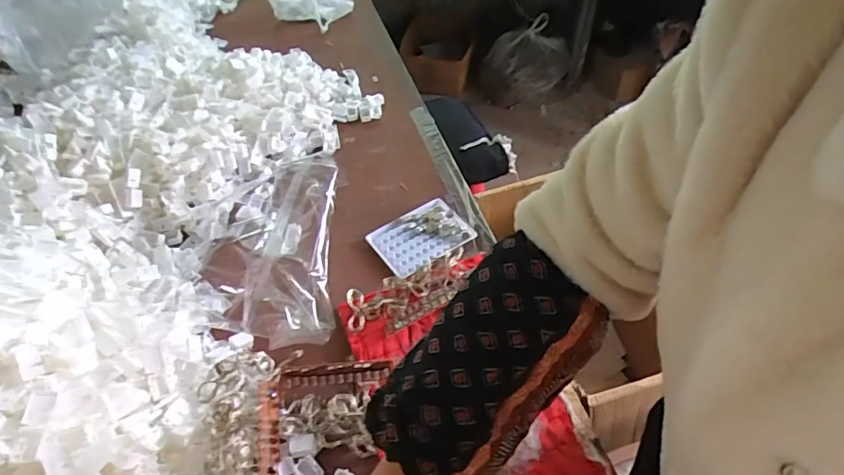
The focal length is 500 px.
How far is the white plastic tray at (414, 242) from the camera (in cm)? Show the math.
Edges: (380, 259), (459, 216)
Real size ≈ 12.6 cm
Size in pixels = √((459 - 380)² + (259 - 216)²) = 90 px
Depth = focal length · real size / size in pixels = 500 · 12.6 / 90 = 70.0 cm
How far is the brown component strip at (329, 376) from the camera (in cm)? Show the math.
Edges: (279, 378), (389, 372)
Real size ≈ 12.2 cm
Size in pixels = √((389 - 279)² + (378 - 372)²) = 110 px
Depth = focal length · real size / size in pixels = 500 · 12.2 / 110 = 55.5 cm
